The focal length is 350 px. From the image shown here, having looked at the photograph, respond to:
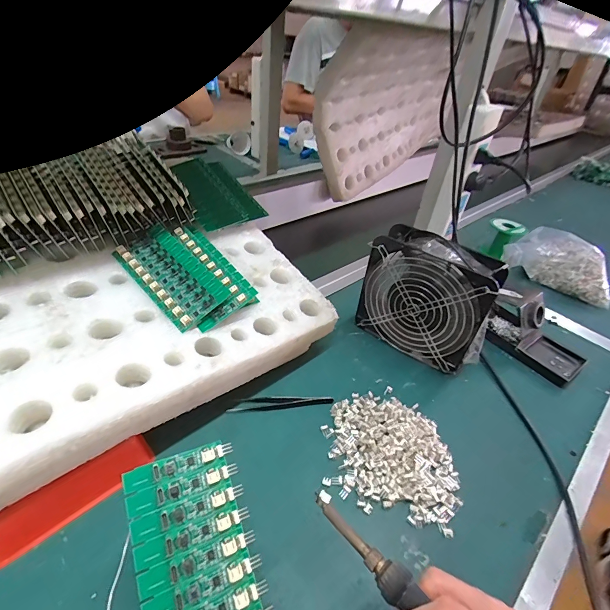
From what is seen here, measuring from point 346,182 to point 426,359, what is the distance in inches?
17.45

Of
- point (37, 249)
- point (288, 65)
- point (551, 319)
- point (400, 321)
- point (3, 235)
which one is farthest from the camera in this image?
point (288, 65)

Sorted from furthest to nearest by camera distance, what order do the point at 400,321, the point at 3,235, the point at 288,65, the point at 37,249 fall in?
the point at 288,65, the point at 400,321, the point at 37,249, the point at 3,235

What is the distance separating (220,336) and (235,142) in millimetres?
873

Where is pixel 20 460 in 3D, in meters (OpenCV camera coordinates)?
(-0.190, 0.104, 0.236)

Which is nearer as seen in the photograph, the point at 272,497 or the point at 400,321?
the point at 272,497

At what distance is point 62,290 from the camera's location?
34.4 centimetres

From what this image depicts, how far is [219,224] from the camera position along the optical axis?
46.3 centimetres

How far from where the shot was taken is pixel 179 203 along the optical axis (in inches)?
16.29

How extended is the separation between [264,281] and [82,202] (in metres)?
0.20

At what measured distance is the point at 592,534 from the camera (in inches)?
41.99

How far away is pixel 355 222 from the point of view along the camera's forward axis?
742 millimetres

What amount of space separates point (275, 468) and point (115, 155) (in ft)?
1.33

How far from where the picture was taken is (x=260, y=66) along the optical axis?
2.612ft

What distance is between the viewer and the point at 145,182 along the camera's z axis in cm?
41.3

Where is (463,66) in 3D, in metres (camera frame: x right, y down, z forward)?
(0.232, -0.349, 0.517)

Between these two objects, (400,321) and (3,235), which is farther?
(400,321)

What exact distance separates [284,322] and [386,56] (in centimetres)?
49.1

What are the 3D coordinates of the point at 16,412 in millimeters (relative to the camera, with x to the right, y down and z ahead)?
(-207, 77, 253)

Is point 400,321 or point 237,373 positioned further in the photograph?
point 400,321

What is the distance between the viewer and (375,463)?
1.145 feet

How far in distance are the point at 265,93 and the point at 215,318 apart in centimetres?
68.5

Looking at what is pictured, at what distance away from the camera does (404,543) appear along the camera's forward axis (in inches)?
11.96
